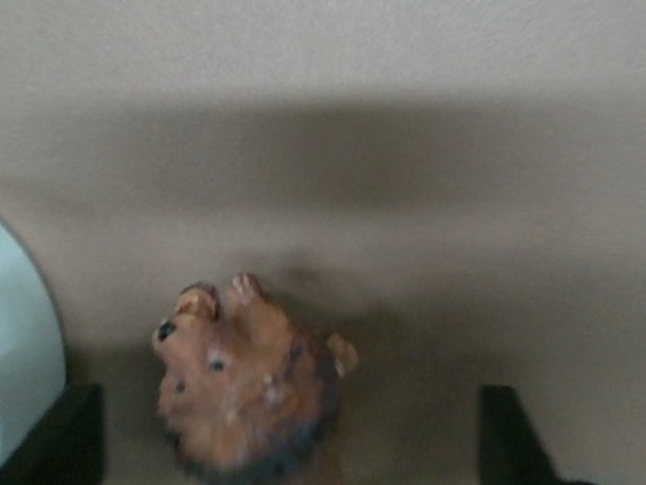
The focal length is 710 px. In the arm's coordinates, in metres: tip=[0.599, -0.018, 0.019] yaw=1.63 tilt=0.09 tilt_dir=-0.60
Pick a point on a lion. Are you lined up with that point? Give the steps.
Lion: pixel (254, 417)
Spot straight below the gripper: (291, 407)
Offset right in the image ≈ -0.002 m
Offset up in the image ≈ 0.016 m
Image right, in the arm's axes = (cos(yaw), sin(yaw)) = (cos(1.63), sin(1.63)) = (-0.059, 0.998)
Image up, in the arm's axes = (-sin(yaw), cos(yaw)) = (-0.998, -0.059)
Move = offset right × image right + offset up × image up = -0.002 × (-0.059, 0.998) + 0.016 × (-0.998, -0.059) = (-0.016, -0.003) m
New position = tip + move = (0.599, -0.018) + (-0.016, -0.003) = (0.583, -0.021) m
Length of the move = √((-0.016)² + (-0.003)²) = 0.016 m
Lined up (within 0.02 m)? 0.016 < 0.02, so yes
